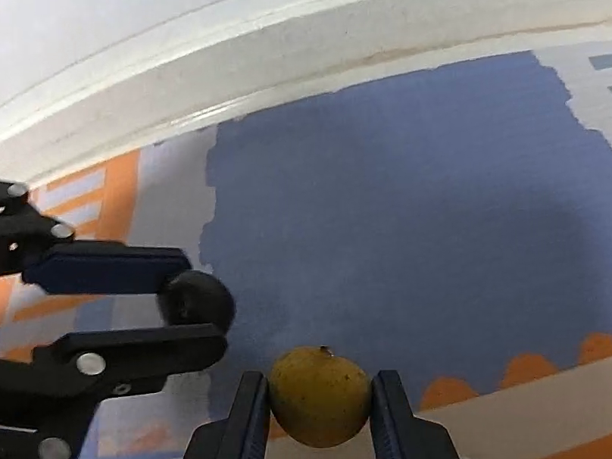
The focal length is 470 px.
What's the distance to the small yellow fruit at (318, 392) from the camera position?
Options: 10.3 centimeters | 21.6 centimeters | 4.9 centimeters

10.3 centimeters

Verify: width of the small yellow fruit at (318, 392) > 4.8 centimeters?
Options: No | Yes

No

